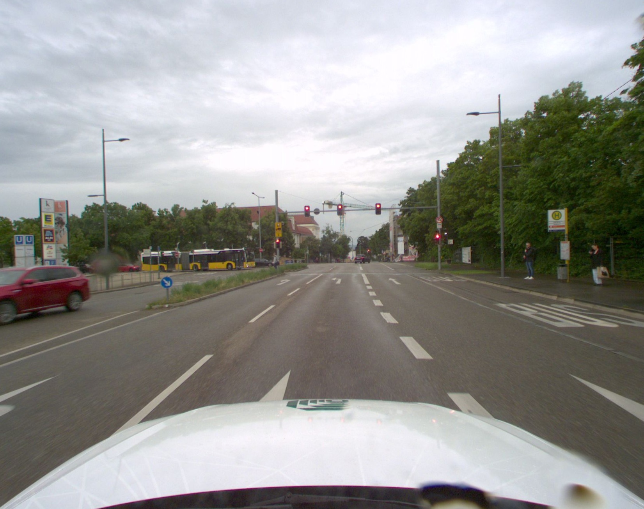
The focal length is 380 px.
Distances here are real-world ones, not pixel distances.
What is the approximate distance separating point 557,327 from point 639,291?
276 inches

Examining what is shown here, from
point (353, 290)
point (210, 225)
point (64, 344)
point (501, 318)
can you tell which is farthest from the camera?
point (210, 225)

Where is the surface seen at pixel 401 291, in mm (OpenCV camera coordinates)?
(3260, 1525, 15830)

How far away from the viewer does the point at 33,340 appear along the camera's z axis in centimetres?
785

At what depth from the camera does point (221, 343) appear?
6580mm

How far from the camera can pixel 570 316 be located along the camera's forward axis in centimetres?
960

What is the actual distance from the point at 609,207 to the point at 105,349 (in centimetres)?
2210

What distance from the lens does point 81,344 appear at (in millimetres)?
7184

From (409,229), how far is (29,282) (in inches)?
2399

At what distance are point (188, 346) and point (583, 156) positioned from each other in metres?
22.6

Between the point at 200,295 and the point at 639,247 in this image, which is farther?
the point at 639,247

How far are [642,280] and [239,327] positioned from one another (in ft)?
56.8

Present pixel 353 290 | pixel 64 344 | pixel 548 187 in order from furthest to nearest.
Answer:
pixel 548 187
pixel 353 290
pixel 64 344

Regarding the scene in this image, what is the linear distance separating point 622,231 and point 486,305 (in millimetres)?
11154

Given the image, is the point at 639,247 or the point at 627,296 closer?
the point at 627,296

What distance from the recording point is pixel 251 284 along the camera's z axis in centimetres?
2110

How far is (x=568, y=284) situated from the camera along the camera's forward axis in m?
16.1

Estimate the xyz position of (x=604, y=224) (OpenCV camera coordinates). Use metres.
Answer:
(12.71, -1.33, 17.51)

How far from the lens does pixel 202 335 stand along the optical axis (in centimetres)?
737

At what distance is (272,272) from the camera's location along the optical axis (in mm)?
29043

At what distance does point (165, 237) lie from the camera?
3053 inches

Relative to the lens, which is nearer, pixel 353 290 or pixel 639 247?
pixel 353 290

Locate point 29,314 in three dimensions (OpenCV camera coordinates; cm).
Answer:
(-893, 182, 1124)
